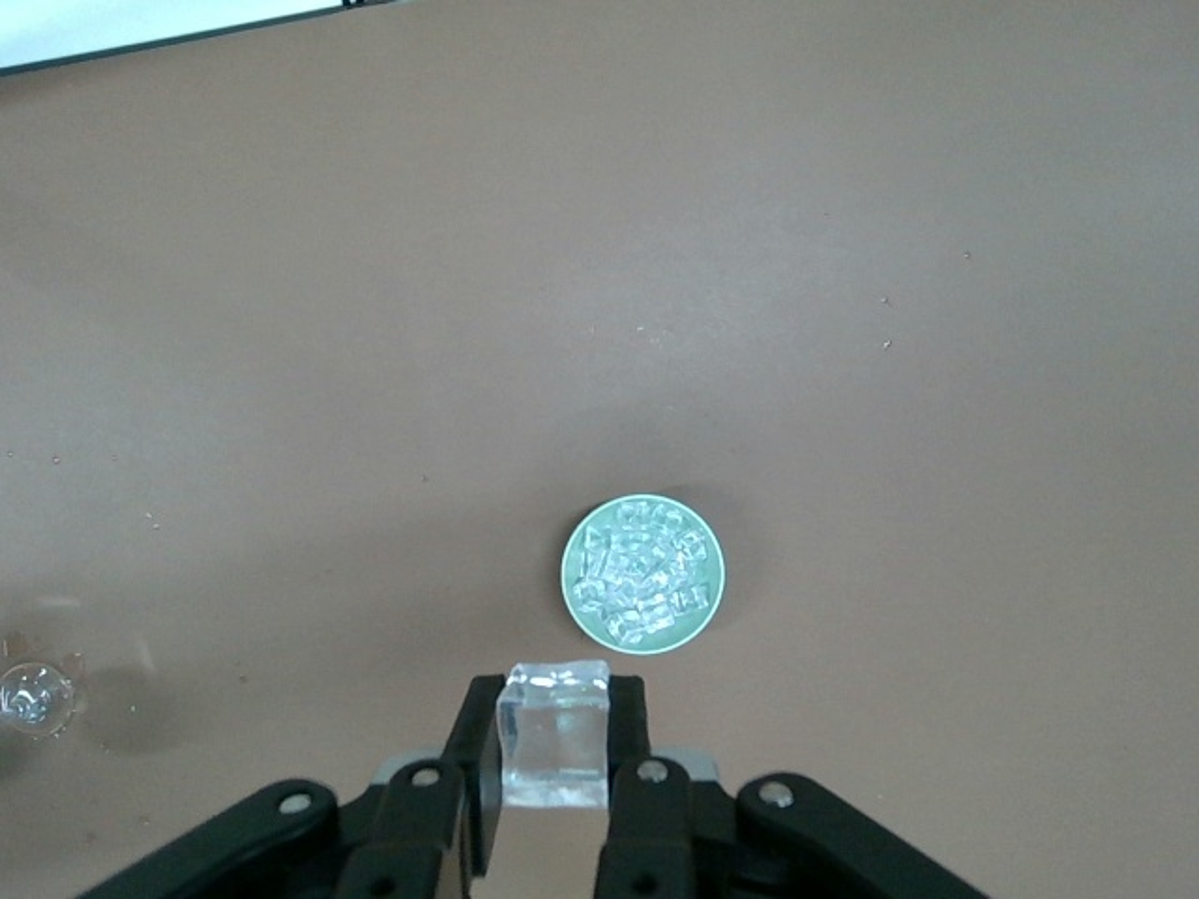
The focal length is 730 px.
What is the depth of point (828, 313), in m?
0.626
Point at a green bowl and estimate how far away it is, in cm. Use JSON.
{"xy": [576, 544], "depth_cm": 60.4}
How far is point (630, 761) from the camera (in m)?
0.121
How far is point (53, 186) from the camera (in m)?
0.618
